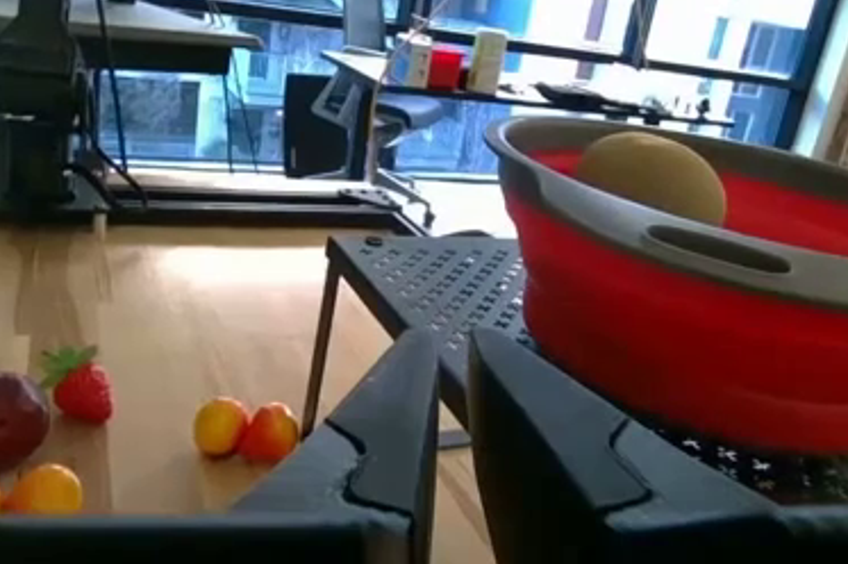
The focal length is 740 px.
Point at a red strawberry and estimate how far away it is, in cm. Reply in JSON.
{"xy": [76, 376], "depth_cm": 42.3}
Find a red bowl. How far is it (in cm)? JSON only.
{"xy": [765, 328], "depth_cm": 19.4}
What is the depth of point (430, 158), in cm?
362.9
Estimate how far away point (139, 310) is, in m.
0.565
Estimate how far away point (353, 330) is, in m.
0.587
